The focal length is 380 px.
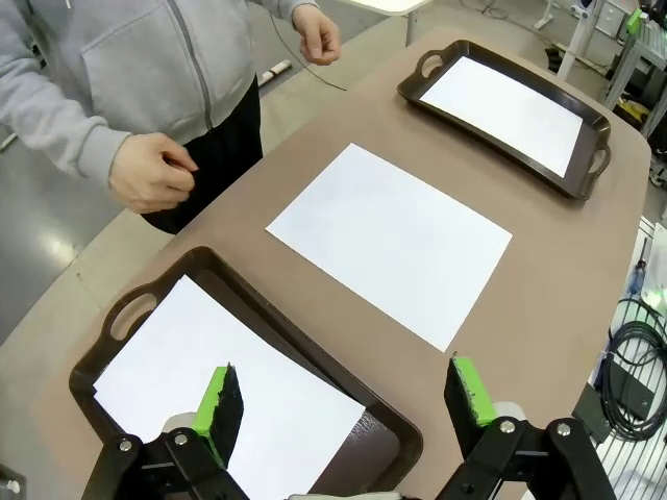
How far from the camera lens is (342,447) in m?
0.39

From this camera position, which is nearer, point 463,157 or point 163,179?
point 163,179

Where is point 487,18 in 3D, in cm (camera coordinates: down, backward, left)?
(-187.4, -241.4, -123.6)

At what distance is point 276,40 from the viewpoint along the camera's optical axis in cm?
211.8

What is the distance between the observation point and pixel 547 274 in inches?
19.20

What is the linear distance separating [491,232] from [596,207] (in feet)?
0.76

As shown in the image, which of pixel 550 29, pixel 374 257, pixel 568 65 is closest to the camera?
pixel 374 257

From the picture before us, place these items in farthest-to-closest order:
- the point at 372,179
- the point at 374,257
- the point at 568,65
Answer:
the point at 568,65 > the point at 372,179 > the point at 374,257

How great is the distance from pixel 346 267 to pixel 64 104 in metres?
0.44

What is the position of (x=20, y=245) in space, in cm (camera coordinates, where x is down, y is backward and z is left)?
(-4.4, -158.0, 173.2)

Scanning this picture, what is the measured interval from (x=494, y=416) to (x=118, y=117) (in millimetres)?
583

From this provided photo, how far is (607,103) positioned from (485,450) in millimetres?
2307

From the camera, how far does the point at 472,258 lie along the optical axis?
50.3 cm

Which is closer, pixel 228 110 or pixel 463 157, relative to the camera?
pixel 463 157

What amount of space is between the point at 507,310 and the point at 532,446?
421 millimetres

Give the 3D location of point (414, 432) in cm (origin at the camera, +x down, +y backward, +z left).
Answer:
(19.9, -38.0, -9.1)

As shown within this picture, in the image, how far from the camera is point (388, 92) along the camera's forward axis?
0.67m

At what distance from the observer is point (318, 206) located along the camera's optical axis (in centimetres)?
55.0

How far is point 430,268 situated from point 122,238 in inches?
60.83

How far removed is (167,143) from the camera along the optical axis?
40.5cm

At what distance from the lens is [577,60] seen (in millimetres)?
2213

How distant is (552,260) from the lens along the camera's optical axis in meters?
0.50

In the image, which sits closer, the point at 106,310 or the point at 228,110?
the point at 106,310
